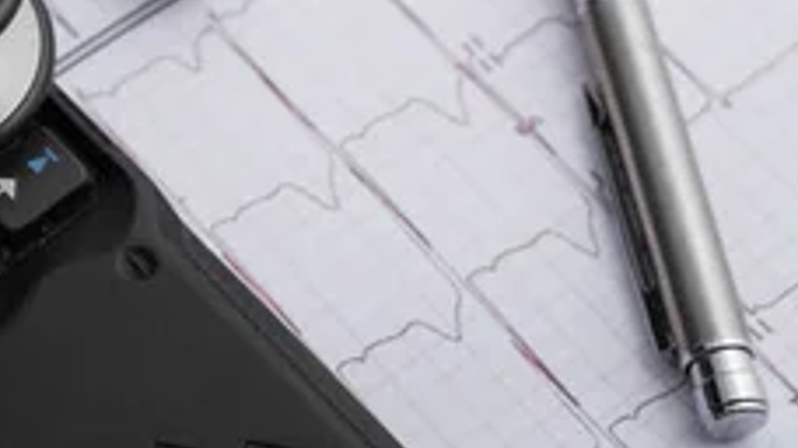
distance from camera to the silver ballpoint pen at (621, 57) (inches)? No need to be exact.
21
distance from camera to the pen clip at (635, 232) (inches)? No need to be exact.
21
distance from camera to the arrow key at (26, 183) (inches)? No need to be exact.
20
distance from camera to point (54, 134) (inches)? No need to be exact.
20
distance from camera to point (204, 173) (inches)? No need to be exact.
21
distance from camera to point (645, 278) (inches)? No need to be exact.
21
